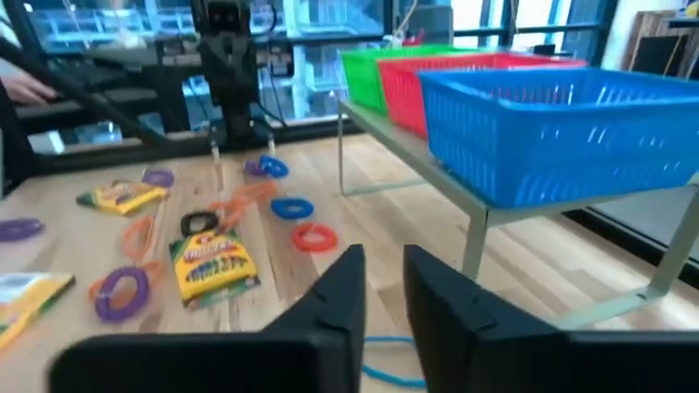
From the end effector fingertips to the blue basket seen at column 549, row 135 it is 10.3 centimeters.
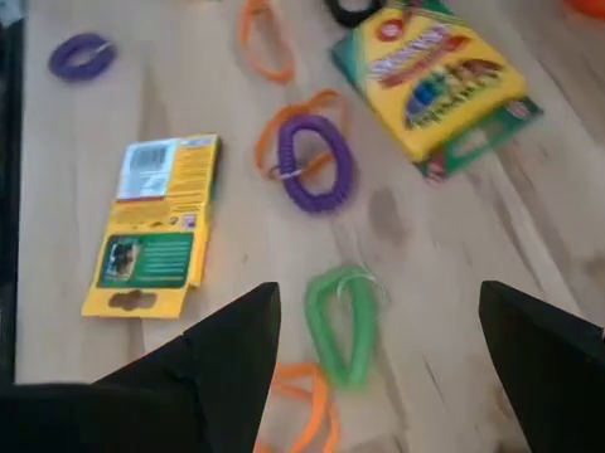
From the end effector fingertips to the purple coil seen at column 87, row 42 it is 36.6 centimeters.
